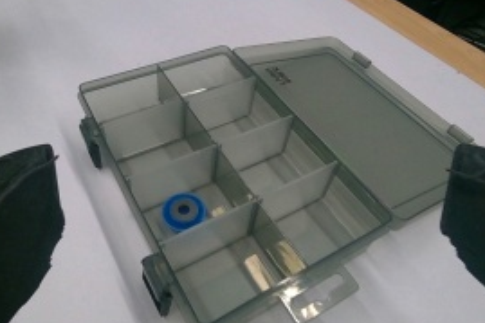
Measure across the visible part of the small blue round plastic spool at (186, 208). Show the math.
True size ~ 2.8 cm
Edge pixels: (164, 220), (201, 201)
Apparent size = sqrt((201 - 164)**2 + (220 - 201)**2) = 42 px
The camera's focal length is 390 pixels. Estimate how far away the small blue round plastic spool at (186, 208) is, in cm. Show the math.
Depth = focal length * true size / apparent size = 390 * 2.8 / 42 = 26.0 cm
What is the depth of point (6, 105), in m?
0.328
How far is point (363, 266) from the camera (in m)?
0.248
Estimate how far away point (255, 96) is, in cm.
32.0
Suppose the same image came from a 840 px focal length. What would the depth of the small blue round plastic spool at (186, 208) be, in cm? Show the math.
Depth = focal length * true size / apparent size = 840 * 2.8 / 42 = 56.0 cm
